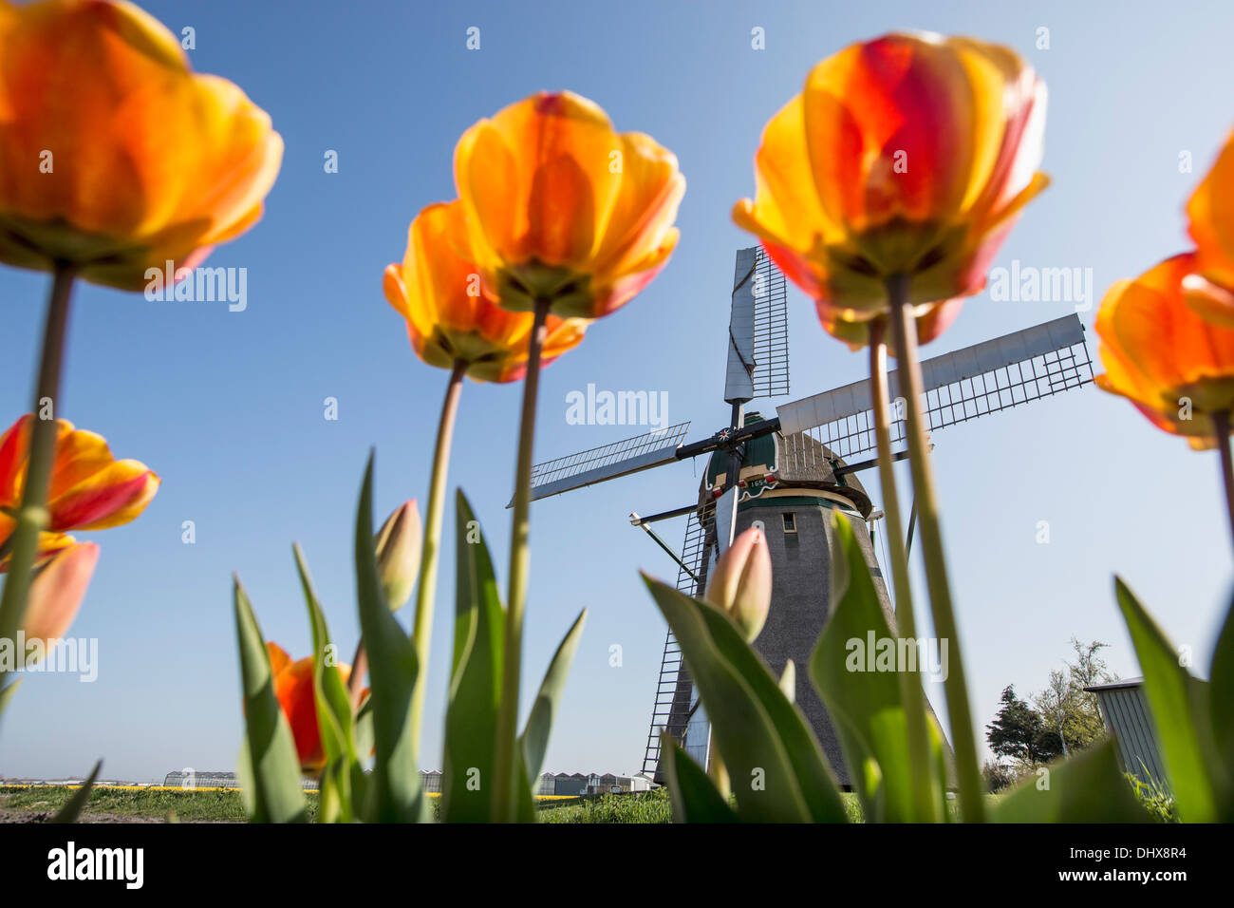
the tulip at column 558, row 264 aperture needed (centimetres) = 7.1
camera depth of the tulip at column 558, row 264 (centimetres) = 35.1
the tulip stem at column 936, row 553 to the tulip at column 558, row 264 straight line (centimetres) = 17.4
